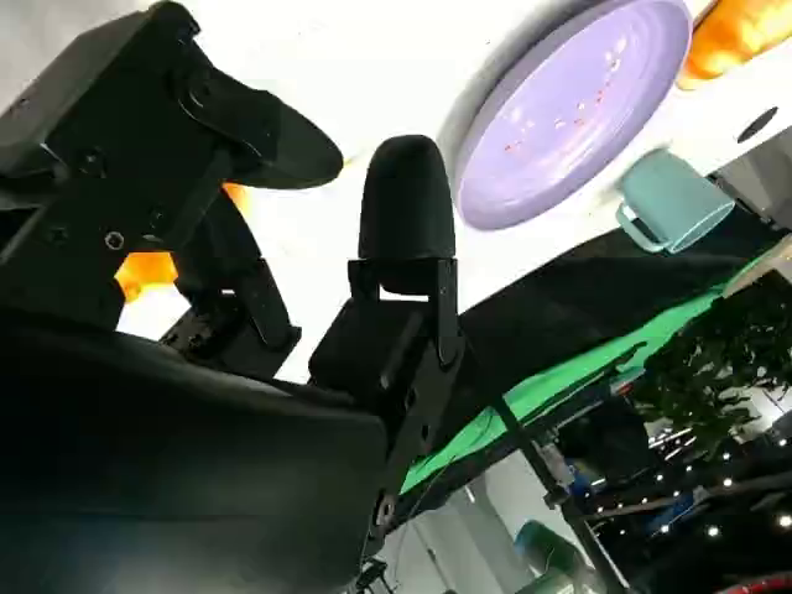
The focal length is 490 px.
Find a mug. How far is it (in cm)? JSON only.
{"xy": [668, 204], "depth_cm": 50.4}
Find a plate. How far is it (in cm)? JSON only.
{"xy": [569, 111], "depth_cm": 36.4}
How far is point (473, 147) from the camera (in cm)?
30.5
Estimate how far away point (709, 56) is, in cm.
36.1
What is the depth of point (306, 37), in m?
0.211
